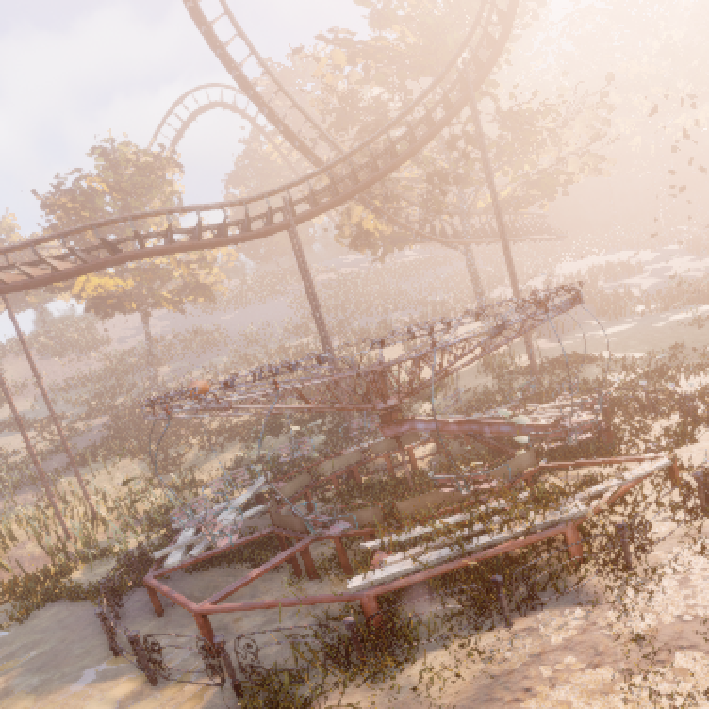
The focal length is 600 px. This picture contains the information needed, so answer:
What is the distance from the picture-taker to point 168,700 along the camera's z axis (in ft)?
29.1

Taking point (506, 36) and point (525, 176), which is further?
point (525, 176)

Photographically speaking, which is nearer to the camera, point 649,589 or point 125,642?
point 649,589

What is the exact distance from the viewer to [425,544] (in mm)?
9288

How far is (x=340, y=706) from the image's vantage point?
668 centimetres

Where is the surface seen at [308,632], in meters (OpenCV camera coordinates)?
(-0.72, 4.44, 9.29)

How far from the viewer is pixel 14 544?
72.8ft

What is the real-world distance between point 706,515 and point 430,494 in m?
4.75

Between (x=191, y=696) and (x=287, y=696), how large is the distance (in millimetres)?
2191

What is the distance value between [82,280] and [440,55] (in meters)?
23.5

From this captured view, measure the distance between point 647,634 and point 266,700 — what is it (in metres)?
4.68

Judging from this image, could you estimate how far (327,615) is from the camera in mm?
8917

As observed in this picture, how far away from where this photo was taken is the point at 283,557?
11.0 metres

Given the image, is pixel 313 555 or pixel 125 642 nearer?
pixel 125 642

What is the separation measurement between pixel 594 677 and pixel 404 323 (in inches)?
1714

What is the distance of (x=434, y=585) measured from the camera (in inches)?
351

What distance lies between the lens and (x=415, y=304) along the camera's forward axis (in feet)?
179

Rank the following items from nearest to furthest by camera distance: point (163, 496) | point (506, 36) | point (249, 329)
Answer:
point (506, 36) → point (163, 496) → point (249, 329)

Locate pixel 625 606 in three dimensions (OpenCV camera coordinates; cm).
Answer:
(333, 310, 666)

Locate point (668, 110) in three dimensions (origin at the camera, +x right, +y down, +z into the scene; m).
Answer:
(28.70, -21.92, 54.61)

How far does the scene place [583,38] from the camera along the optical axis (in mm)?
59753

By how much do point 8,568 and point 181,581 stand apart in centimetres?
890

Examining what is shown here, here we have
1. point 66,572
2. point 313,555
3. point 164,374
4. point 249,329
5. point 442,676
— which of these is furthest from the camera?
point 249,329
